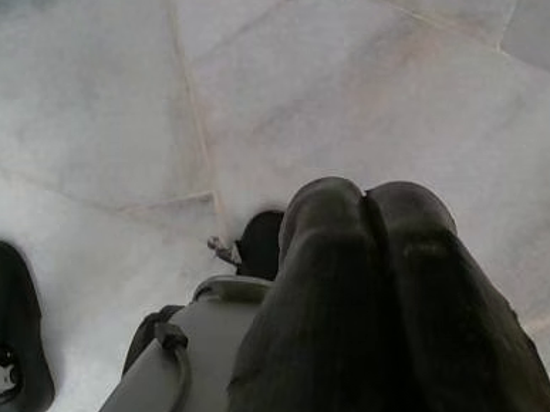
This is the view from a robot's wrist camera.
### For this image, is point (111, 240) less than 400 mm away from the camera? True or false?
False

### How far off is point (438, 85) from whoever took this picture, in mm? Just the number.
635

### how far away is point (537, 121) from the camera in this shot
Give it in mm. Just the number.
632

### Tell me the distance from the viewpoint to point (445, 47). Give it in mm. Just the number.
631

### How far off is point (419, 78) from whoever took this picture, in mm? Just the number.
635

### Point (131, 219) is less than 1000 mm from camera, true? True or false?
True

